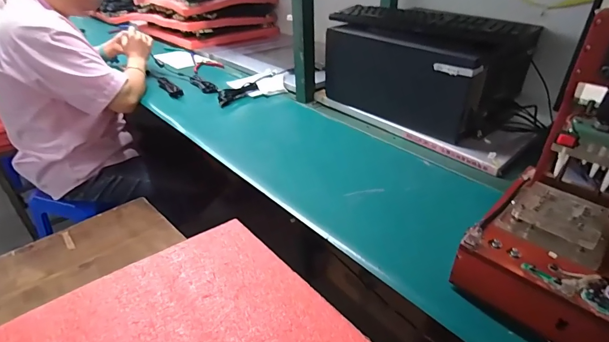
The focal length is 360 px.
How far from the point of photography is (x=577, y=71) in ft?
1.316

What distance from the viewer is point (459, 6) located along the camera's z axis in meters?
1.026

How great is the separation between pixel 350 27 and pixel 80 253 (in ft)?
2.887

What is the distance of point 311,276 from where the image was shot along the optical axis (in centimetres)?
130.7

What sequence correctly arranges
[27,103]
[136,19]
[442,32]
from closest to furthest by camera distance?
1. [442,32]
2. [27,103]
3. [136,19]

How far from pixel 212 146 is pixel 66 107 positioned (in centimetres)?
48.8

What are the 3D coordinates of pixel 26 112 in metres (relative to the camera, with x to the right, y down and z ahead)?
(-0.727, -0.153, 0.985)

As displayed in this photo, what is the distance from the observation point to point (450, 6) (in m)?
1.047

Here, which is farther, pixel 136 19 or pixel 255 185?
pixel 136 19

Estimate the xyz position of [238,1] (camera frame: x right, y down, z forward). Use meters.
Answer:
(-0.268, -0.707, 1.517)

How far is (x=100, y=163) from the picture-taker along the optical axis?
1.121 metres

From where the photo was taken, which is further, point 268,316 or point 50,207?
point 50,207

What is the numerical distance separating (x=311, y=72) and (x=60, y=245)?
2.609 feet

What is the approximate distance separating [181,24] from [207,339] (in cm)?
131.1

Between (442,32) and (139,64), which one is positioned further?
(139,64)

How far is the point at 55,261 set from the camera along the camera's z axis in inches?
36.02

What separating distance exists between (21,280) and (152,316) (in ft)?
1.840

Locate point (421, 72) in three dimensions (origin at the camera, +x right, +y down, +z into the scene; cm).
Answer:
(24.6, -20.4, 73.2)

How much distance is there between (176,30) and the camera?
60.13 inches

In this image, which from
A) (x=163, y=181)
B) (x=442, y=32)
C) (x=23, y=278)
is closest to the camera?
(x=442, y=32)

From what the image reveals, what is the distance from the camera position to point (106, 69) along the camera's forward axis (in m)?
1.001

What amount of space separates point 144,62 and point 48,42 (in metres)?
0.273

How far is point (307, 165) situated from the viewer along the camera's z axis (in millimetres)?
748
